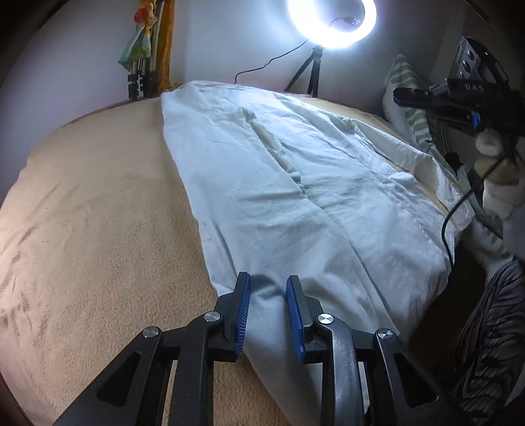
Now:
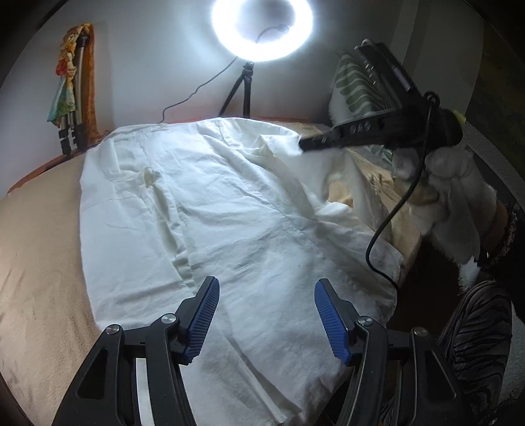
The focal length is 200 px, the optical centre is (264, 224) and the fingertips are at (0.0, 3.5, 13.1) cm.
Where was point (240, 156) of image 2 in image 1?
[324, 118]
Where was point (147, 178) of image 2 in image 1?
[244, 115]
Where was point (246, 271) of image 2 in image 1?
[350, 199]
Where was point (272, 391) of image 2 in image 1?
[387, 302]
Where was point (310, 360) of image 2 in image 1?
[410, 280]
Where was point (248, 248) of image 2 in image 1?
[348, 183]
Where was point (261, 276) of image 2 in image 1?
[362, 206]
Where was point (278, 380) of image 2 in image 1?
[389, 292]
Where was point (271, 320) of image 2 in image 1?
[380, 237]
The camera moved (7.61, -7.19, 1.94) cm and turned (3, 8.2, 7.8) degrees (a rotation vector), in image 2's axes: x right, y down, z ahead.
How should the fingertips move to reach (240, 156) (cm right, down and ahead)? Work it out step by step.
In image 1: (324, 118)
Lens distortion: too large to triangulate
Depth by eye ≈ 32.6 cm
Right of the camera ≈ -4.2 cm
Down from the camera ≈ -11.7 cm
From the fingertips = (right, down, depth) - fingertips = (-4.2, -11.7, 32.6) - (0.0, 3.5, 13.1) = (-4.2, -15.2, 19.5) cm
Between the fingers? no
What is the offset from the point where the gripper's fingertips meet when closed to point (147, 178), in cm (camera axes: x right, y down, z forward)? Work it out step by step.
In image 1: (244, 115)
Lens distortion: too large to triangulate
Depth by eye ≈ 23.7 cm
Right of the camera ≈ -16.1 cm
Down from the camera ≈ -6.4 cm
From the fingertips = (right, down, depth) - fingertips = (-16.1, -6.4, 23.7) - (0.0, 3.5, 13.1) = (-16.1, -9.9, 10.6) cm
Between the fingers? no
